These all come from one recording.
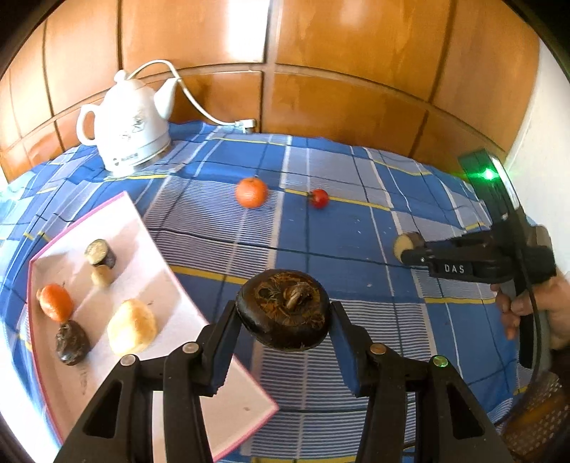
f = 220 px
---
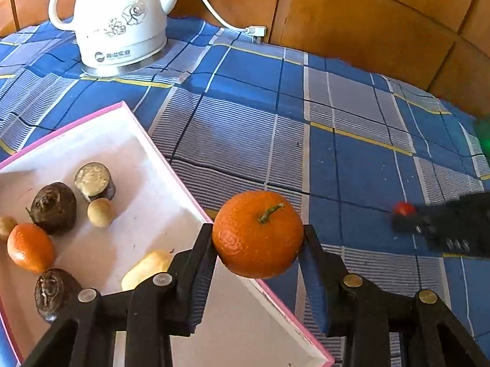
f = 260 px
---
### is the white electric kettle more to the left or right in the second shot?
Left

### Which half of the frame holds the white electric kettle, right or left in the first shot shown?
Left

